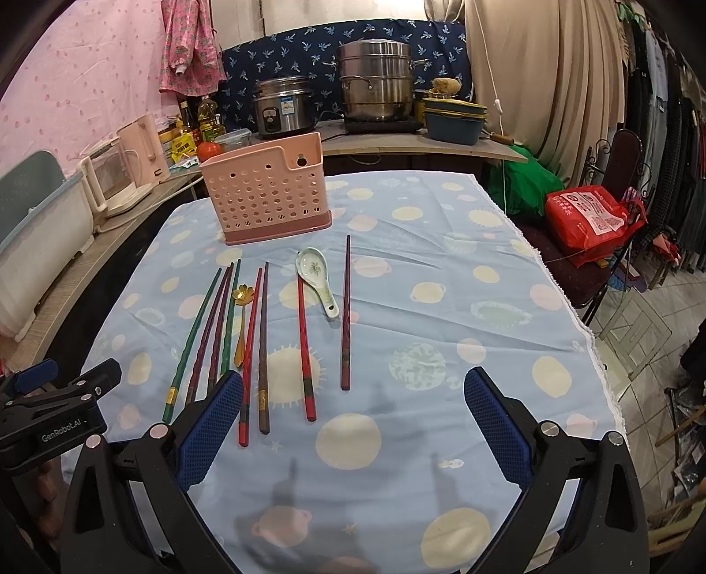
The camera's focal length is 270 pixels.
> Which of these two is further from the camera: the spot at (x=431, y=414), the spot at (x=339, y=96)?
spot at (x=339, y=96)
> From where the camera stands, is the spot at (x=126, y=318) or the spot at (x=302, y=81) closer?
spot at (x=126, y=318)
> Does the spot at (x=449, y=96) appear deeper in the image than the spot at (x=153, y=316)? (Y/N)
Y.
